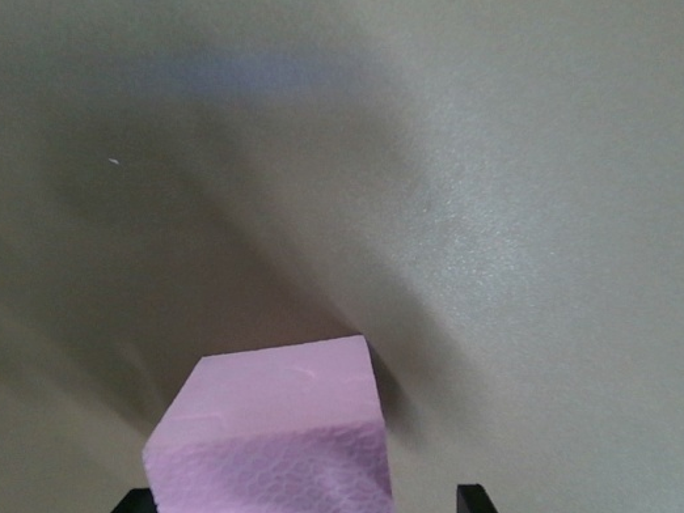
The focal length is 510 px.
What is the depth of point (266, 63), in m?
0.152
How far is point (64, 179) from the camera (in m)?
0.161
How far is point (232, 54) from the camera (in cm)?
15.1
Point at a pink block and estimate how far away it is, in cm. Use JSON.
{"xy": [265, 456], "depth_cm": 12.0}
